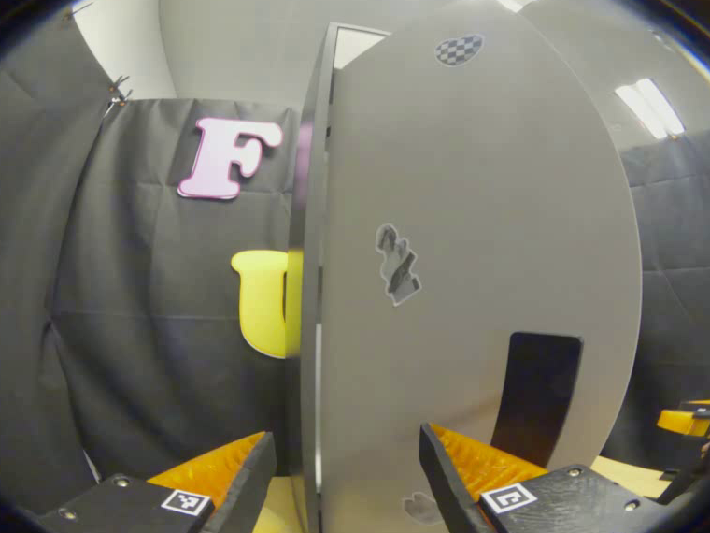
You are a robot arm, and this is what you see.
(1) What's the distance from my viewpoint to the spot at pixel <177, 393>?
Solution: 24.3 inches
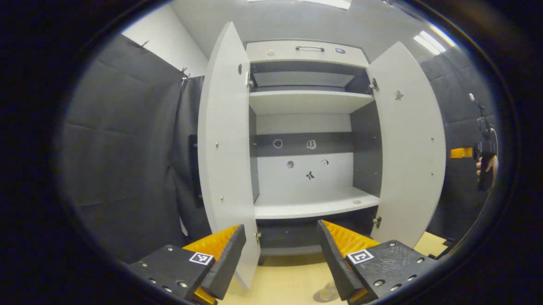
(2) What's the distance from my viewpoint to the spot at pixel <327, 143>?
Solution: 28.2 inches
